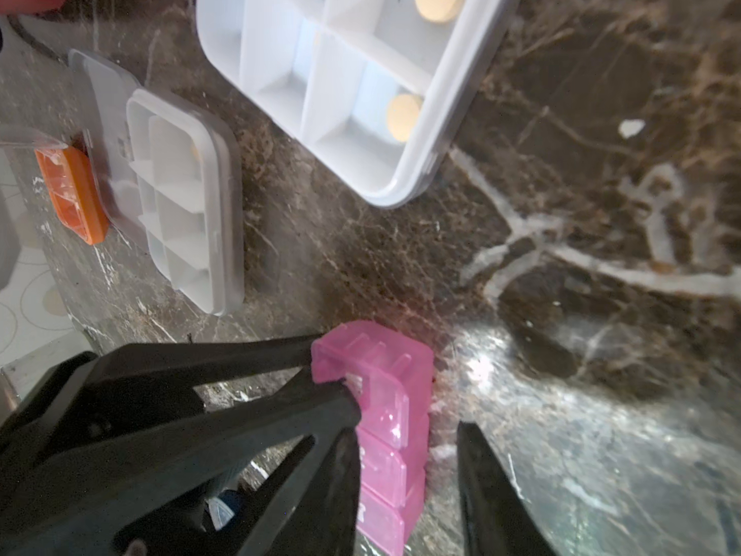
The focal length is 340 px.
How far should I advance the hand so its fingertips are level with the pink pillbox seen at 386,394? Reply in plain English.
Counting only the direction the gripper points, the pink pillbox seen at 386,394 is ahead of the jaw tips by 1.5 cm.
